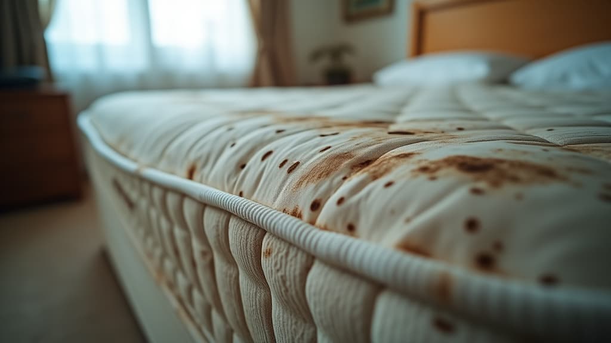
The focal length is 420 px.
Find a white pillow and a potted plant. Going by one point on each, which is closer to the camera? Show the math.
White pillow: at (450, 68), depth ≈ 159.8 cm
Potted plant: at (335, 63), depth ≈ 251.7 cm
Comparison: 159.8 < 251.7
Closer to the camera: white pillow
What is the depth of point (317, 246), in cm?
46.4
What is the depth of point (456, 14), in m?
1.919
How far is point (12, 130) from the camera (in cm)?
156.5
